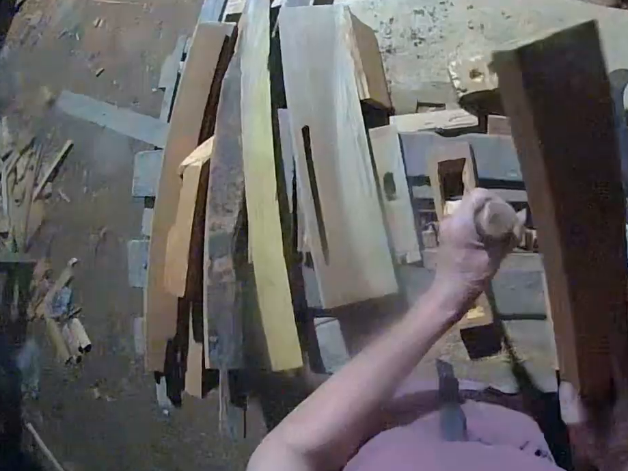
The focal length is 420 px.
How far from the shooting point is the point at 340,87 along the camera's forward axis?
0.575m

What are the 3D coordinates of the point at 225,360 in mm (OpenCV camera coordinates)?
(-141, 183, 610)

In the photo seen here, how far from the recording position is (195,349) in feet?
2.027

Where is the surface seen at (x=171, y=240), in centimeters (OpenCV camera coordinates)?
(-20.8, 0.6, 58.4)

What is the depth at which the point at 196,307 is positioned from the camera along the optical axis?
60.7 cm

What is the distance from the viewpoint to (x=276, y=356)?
560 millimetres

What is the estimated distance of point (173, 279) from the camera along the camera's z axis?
0.585 meters

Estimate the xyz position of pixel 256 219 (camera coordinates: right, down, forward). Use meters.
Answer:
(-0.081, -0.022, 0.581)

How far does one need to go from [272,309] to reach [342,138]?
0.811ft

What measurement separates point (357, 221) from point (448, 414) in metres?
0.270

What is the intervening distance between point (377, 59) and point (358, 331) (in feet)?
1.418

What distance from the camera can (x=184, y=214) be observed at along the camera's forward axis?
579mm

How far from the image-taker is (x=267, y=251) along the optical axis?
575 millimetres

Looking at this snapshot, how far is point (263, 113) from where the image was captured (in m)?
0.584

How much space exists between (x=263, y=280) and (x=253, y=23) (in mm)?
386

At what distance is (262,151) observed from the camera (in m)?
0.585
